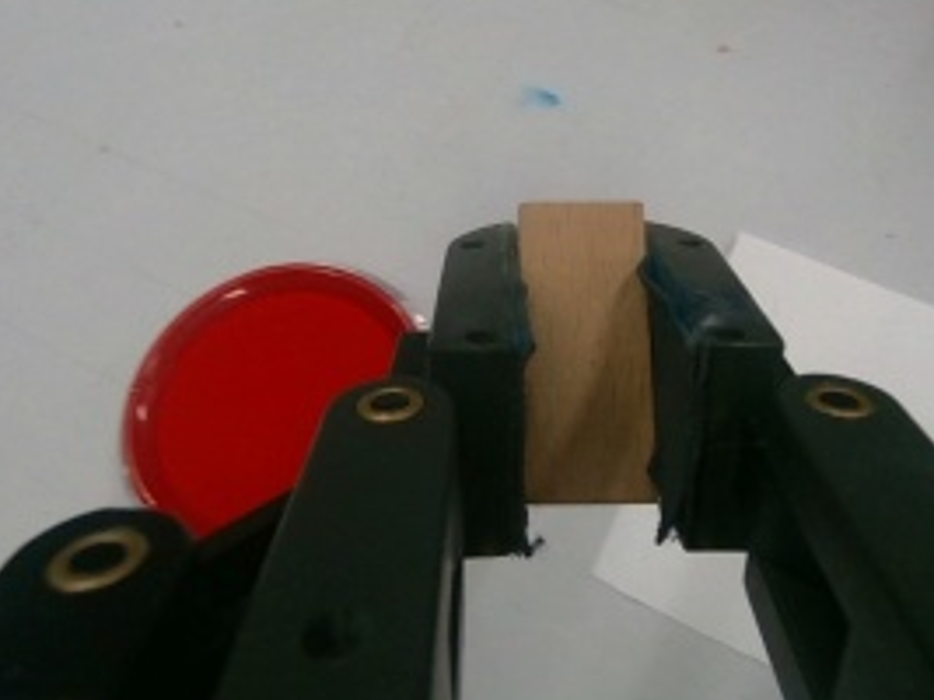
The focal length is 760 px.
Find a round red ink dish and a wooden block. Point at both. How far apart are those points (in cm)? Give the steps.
Round red ink dish: at (285, 337), depth ~ 19.3 cm
Wooden block: at (589, 383), depth ~ 9.9 cm
Difference in the image plane ~ 7.1 cm
Depth difference = 19.3 - 9.9 = 9.4 cm
Distance = sqrt(difference in the image plane**2 + depth difference**2) = sqrt(7.1**2 + 9.4**2) = 11.8 cm
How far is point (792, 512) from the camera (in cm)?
7.7
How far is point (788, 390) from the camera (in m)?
0.08
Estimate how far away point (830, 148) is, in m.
0.22
